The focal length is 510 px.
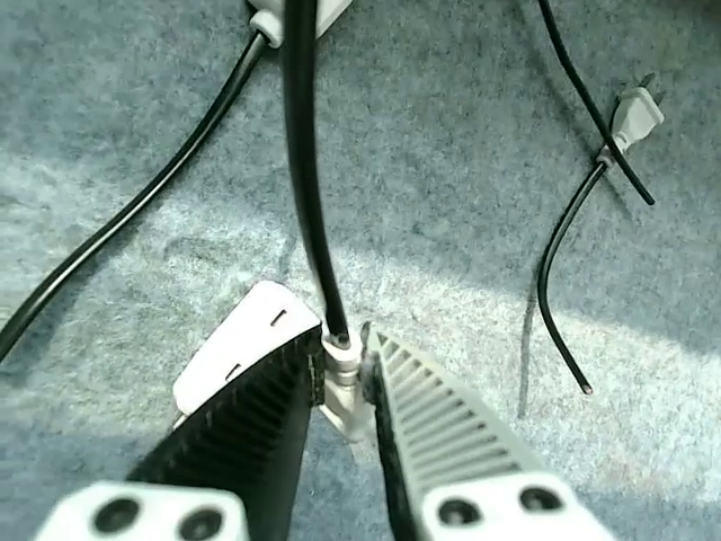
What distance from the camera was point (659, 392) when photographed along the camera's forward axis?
277 mm

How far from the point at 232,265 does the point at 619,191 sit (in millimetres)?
196

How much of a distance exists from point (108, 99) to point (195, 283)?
0.204ft

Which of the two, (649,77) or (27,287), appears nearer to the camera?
(27,287)

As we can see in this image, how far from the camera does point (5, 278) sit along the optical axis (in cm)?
14.7

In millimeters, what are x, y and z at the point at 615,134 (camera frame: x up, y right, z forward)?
(65, 122, 244)

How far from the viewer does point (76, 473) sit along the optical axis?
0.517 ft

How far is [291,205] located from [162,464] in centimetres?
11.7

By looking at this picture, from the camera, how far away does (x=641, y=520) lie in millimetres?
276

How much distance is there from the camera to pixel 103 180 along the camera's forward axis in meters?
0.16

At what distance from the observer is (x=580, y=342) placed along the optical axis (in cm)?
25.0

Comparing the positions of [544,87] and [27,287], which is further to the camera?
[544,87]

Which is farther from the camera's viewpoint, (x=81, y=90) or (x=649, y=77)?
(x=649, y=77)

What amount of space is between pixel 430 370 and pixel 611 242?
19.2 centimetres

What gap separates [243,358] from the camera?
159 millimetres

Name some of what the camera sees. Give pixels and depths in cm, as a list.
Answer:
- white outlet socket (238,337): 16.3 cm
- white two-prong plug (344,389): 12.2 cm

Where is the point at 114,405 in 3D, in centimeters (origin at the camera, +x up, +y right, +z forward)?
(-4.2, -7.8, 16.1)

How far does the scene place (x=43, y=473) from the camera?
15.4cm
